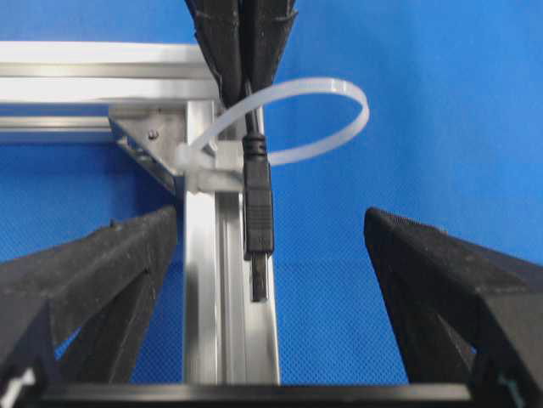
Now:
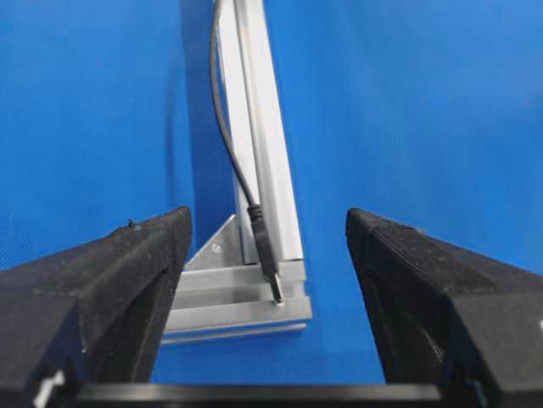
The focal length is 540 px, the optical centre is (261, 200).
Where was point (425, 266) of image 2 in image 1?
on the gripper
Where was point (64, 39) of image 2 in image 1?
out of view
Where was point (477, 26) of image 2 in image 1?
out of view
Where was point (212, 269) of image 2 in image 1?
out of view
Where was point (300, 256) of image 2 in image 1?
out of view
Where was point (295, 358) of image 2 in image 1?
out of view
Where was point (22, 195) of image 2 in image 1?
out of view
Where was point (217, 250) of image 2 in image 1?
out of view
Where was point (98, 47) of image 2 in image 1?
out of view
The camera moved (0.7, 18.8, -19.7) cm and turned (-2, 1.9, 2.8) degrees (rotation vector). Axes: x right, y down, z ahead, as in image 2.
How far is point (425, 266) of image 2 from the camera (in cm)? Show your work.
Match in image 1: it moves with the camera, so can't triangulate
Depth by eye ≈ 9.7 cm
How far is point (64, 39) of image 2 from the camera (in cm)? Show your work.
Match in image 1: out of view, so can't triangulate
Depth by eye ≈ 32.2 cm
